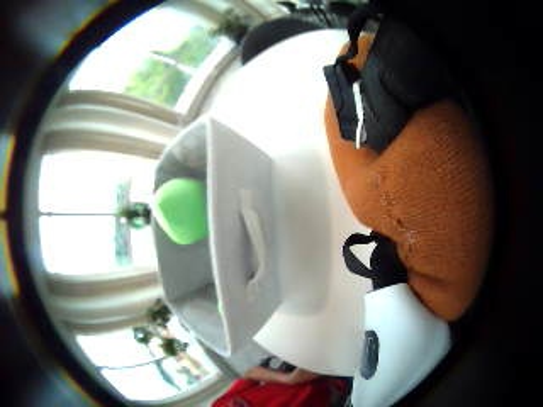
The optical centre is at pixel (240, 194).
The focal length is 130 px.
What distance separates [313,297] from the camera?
0.594 ft

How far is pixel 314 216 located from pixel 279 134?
0.176 m

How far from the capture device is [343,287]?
0.152 m

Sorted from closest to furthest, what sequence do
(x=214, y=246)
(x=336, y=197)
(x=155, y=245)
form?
(x=214, y=246)
(x=336, y=197)
(x=155, y=245)

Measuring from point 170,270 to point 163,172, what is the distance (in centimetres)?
24.1

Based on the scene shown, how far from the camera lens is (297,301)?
0.197 meters

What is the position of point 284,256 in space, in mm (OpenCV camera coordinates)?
(80, 117, 226)

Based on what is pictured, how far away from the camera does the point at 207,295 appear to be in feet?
0.865

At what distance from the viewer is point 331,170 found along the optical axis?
0.189 meters

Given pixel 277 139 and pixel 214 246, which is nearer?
pixel 214 246

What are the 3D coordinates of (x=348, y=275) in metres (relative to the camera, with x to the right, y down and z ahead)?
(0.174, 0.131, 0.151)

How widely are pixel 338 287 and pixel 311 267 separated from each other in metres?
0.064

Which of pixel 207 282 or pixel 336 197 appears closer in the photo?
pixel 336 197

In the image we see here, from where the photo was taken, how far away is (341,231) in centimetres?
17.0

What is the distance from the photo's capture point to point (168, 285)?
0.251 meters

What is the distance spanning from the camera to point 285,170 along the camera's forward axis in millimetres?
241

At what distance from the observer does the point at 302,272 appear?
20.1cm

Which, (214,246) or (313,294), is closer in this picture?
(214,246)

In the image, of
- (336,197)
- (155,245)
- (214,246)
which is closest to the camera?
(214,246)

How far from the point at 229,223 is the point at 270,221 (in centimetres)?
10.2

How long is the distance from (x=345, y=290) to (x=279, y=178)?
0.240 meters

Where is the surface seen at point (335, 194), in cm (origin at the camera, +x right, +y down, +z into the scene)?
(15.0, -0.1, 18.3)

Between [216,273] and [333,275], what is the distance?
0.192 meters
